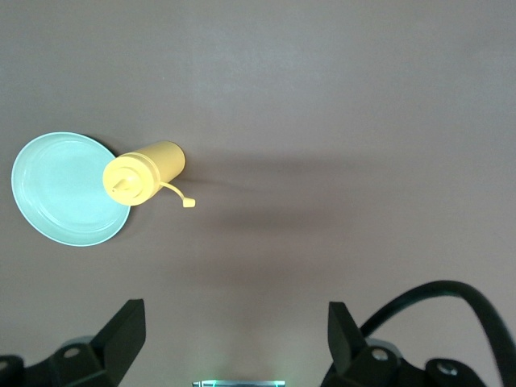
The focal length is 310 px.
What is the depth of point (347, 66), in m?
0.49
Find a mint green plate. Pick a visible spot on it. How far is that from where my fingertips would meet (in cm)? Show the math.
Where the fingertips would meet: at (239, 308), depth ≈ 16.4 cm
Mint green plate: at (61, 197), depth ≈ 54.3 cm
Ahead = object depth − fingertip depth = 54.3 − 16.4 = 37.9 cm
Right of the fingertips ≈ -33.7 cm
Down from the fingertips ≈ -5.6 cm
Distance = √(ahead² + right² + down²) = √(37.9² + (-33.7)² + (-5.6)²) = 51.0 cm
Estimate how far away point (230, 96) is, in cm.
50.1
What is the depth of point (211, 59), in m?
0.49
